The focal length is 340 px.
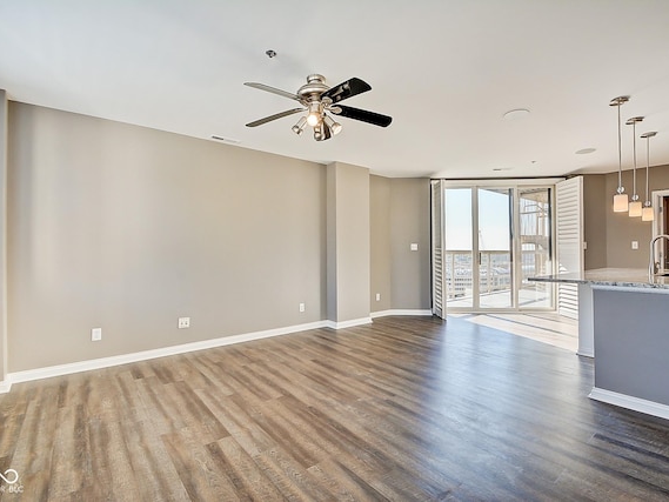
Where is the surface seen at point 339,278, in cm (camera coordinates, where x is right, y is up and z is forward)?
(8, -42, 520)

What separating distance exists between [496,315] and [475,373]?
315cm

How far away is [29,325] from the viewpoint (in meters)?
3.26

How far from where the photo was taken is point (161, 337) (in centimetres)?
395

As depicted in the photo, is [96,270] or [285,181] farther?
[285,181]

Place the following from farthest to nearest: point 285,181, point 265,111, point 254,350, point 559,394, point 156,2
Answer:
1. point 285,181
2. point 254,350
3. point 265,111
4. point 559,394
5. point 156,2

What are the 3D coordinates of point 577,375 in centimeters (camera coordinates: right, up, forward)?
(233, -119, 316)

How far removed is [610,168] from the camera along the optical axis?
5377 mm

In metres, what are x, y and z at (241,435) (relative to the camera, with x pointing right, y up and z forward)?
(-0.61, -1.21, 2.25)

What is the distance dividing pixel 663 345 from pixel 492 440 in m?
1.50

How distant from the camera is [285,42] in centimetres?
218

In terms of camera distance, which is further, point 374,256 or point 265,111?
point 374,256

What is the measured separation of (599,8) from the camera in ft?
5.91

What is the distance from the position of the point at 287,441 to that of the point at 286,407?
48 centimetres

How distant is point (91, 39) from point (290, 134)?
2049 millimetres

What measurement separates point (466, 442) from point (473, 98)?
105 inches

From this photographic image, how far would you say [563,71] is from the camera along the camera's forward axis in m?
2.45

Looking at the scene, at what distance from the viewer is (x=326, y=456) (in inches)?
78.4

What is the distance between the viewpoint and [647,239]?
5.25 m

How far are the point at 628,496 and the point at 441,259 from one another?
4.31m

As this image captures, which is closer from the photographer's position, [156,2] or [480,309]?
[156,2]

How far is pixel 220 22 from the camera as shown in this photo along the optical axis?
79.6 inches

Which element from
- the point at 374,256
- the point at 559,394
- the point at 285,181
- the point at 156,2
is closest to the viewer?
the point at 156,2
